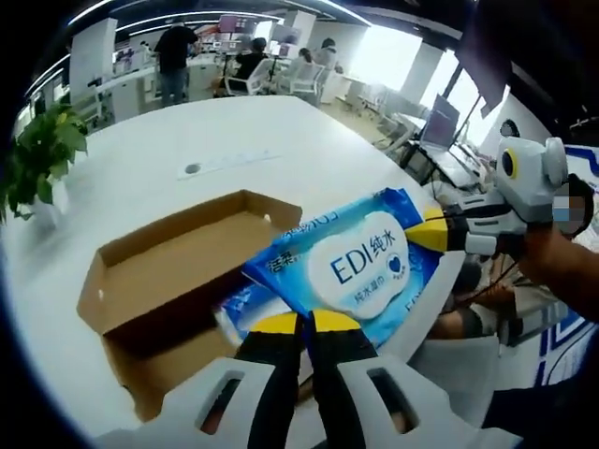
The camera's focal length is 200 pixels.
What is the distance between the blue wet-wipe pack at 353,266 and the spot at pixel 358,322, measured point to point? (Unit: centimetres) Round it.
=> 4 centimetres.
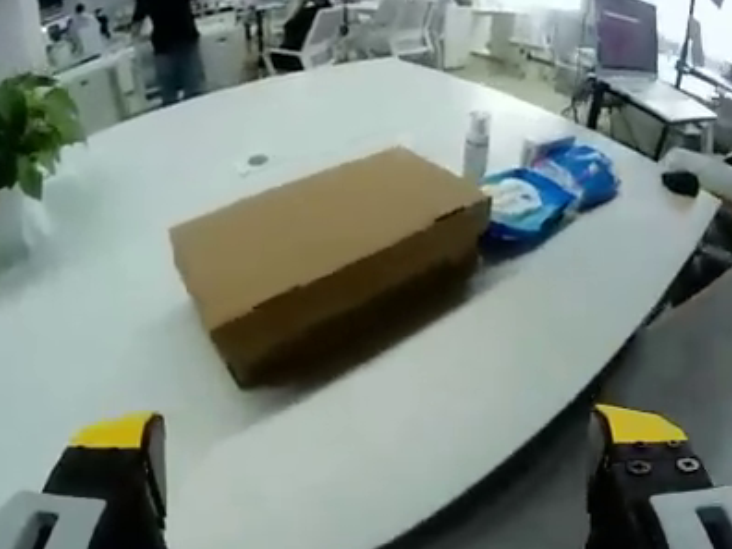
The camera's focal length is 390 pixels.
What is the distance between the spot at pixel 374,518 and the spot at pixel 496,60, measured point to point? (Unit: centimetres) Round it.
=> 514 centimetres.
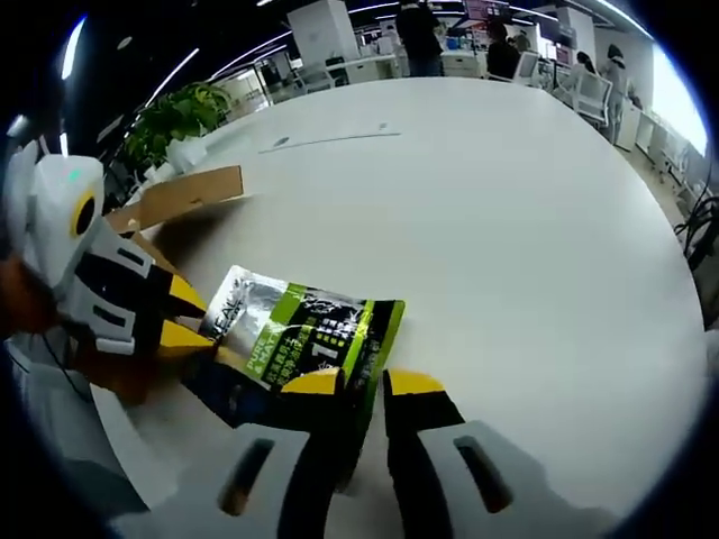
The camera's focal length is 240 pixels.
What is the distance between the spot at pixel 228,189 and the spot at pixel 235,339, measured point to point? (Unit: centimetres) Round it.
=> 19 centimetres.
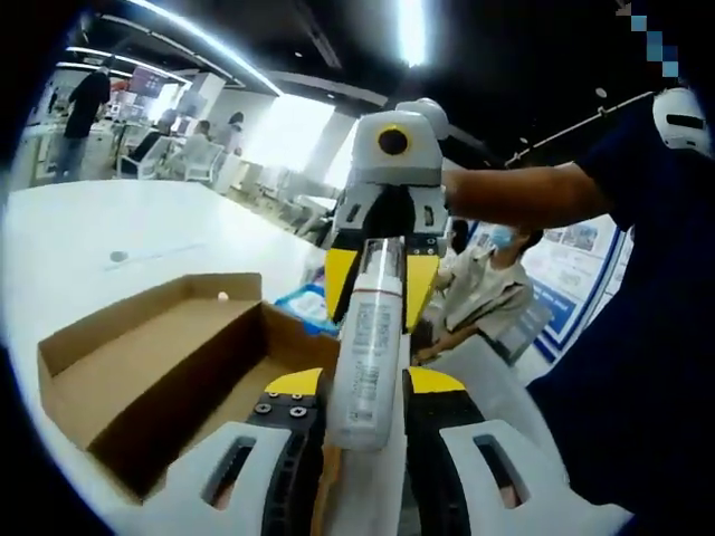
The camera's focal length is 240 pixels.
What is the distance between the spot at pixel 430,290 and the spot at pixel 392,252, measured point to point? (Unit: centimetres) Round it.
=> 3 centimetres.
